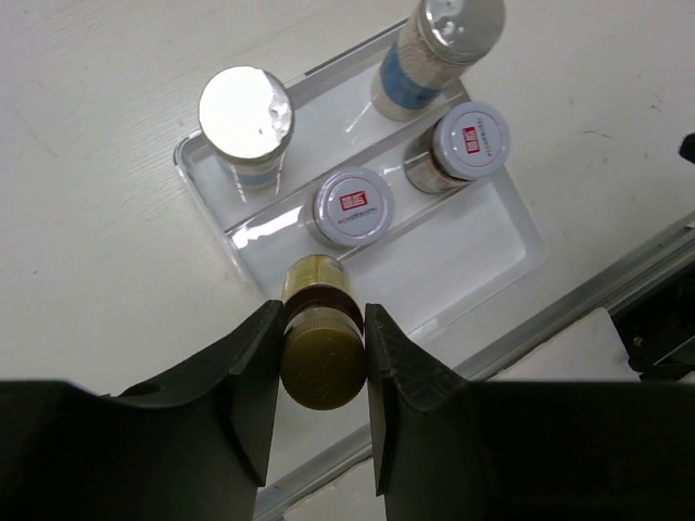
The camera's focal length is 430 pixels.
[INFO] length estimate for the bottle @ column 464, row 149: 10.0 cm
